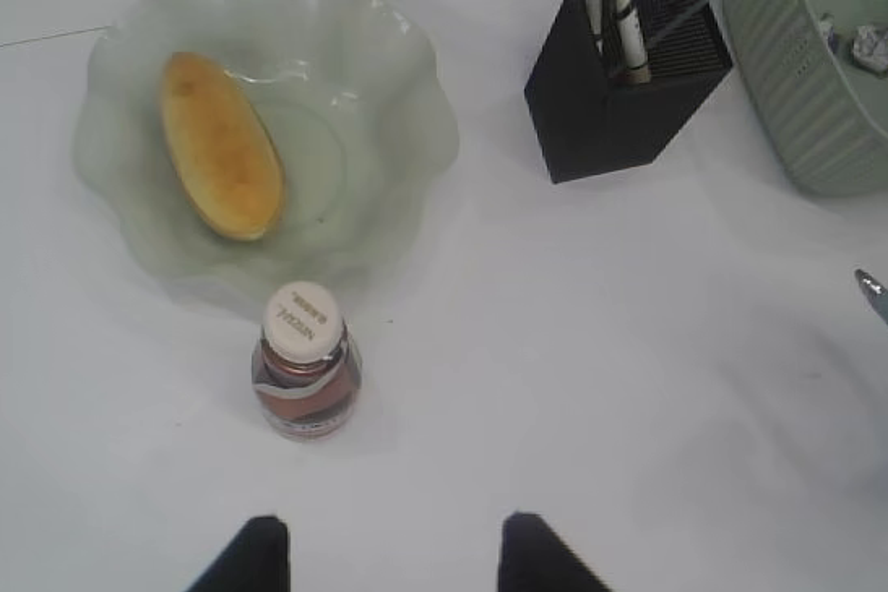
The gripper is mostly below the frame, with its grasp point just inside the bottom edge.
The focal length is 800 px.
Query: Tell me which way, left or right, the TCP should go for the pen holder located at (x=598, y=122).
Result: Looks like right.
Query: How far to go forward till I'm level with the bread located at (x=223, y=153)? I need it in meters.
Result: 0.354 m from the fingertips.
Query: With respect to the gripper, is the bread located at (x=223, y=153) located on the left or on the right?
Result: Left.
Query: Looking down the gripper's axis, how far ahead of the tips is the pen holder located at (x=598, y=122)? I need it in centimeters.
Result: Close to 37.4 cm.
